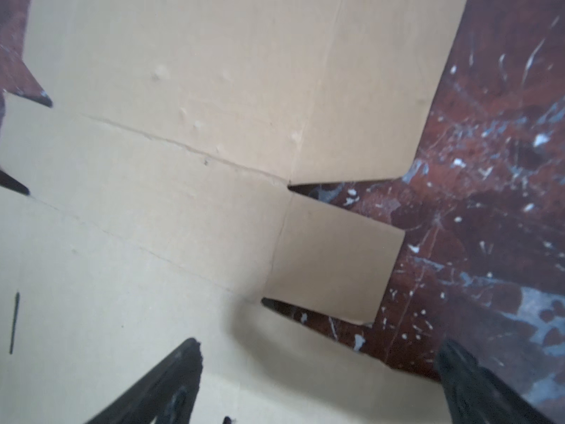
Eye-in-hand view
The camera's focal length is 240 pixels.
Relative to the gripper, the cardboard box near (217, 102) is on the left.
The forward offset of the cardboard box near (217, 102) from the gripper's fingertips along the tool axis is 6 centimetres.
